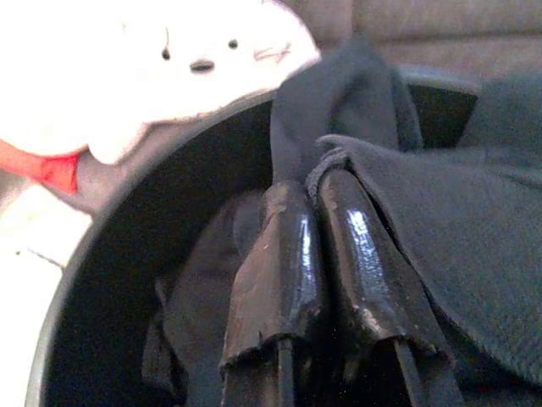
Range to pixel (x=63, y=394)?
Its depth is about 16.1 centimeters.

how far away is pixel (x=295, y=148) from pixel (x=535, y=209)
Close to 10.1 centimeters.

So how far away from us is pixel (x=295, y=148) in this picture?
Approximately 17.0 centimeters.

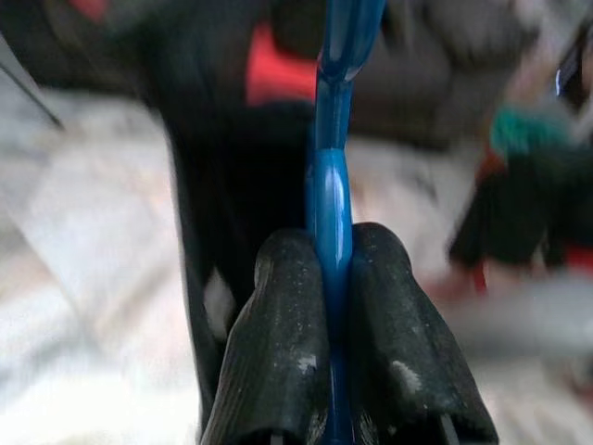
Range to pixel (x=18, y=385)?
Its depth is about 77.5 centimeters.

how far away is pixel (x=111, y=323) from pixel (x=301, y=303)
Close to 96.5 centimeters.

So how far away from us is pixel (x=299, y=240) in this picture?
Approximately 8.7 centimeters.

